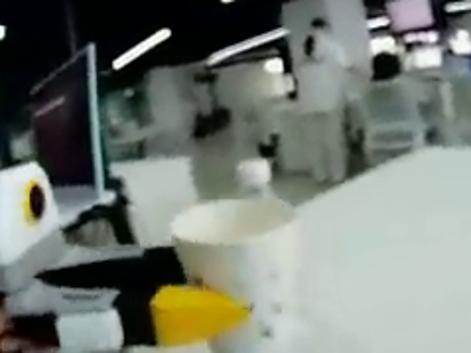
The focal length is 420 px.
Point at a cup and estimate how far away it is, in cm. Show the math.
Position in the image: (235, 245)
Edges: (190, 281), (298, 281)
Apparent size = 298 − 190 = 108 px
Actual size ≈ 5.7 cm
Distance = focal length × actual size / apparent size = 420 × 5.7 / 108 = 22.2 cm
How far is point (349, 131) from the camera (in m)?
3.608
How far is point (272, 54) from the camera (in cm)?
546.5
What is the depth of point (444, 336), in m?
0.365
